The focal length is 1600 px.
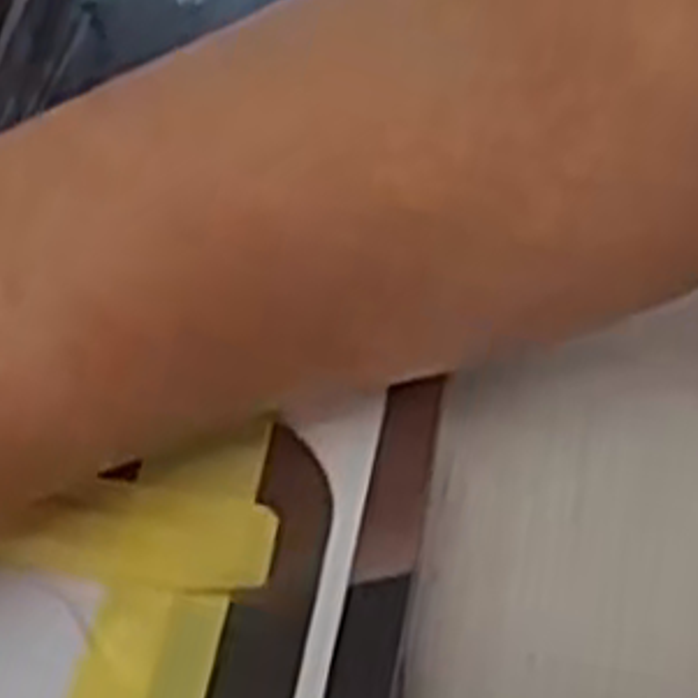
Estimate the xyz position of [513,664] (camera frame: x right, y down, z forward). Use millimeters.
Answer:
(33, 64, 325)

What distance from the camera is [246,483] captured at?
32.6 cm

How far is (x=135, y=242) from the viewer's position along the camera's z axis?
283 mm

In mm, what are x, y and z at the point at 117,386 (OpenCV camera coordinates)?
(-41, 7, 285)

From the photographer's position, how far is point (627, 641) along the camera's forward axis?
33.2cm

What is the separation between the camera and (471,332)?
32.2 cm

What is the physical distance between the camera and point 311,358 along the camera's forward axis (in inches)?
12.07

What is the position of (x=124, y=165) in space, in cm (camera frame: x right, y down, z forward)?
(-4.0, -3.3, 28.5)

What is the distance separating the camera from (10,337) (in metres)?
0.274

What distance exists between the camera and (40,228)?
0.914ft

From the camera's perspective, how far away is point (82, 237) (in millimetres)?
279

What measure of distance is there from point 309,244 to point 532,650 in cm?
9.9

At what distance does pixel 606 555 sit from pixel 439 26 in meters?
0.120

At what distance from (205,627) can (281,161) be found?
0.293 feet

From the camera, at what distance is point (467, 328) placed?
12.61 inches
